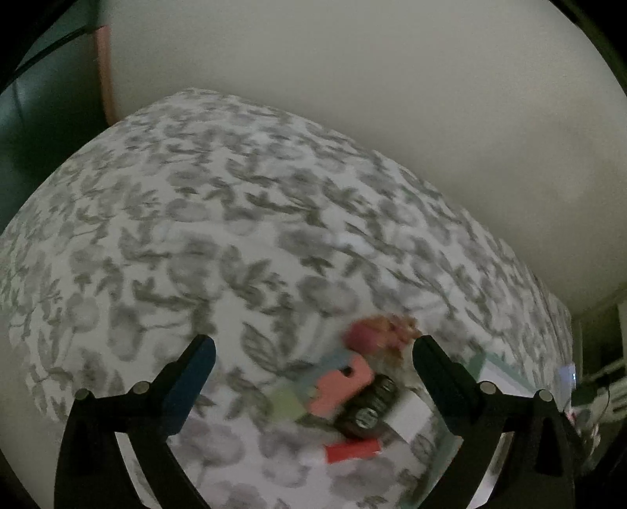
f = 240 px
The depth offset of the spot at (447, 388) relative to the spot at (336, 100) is -33.9 centimetres.
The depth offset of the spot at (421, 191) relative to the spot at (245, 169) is 6.0 centimetres.
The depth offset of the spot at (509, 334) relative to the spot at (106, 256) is 6.1 centimetres.
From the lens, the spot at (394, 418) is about 18.3 centimetres away.
